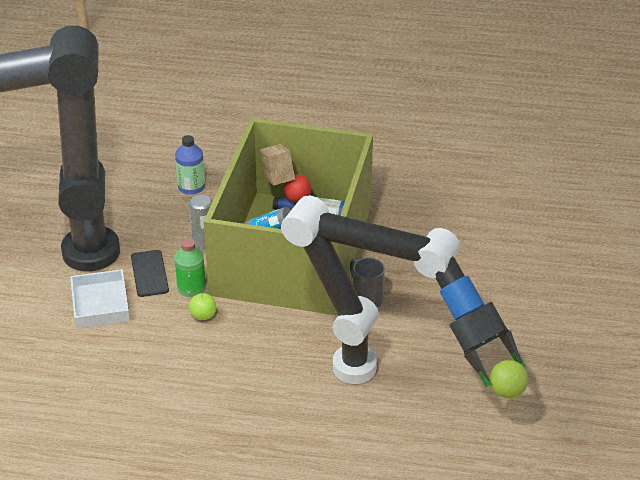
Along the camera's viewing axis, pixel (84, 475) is 2.74 metres out.
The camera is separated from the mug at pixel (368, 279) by 3.05 metres.
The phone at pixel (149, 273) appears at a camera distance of 3.19 metres.
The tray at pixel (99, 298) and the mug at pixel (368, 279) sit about 0.62 metres from each other.
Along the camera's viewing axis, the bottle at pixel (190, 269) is 3.09 metres out.
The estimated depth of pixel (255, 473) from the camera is 2.75 metres.
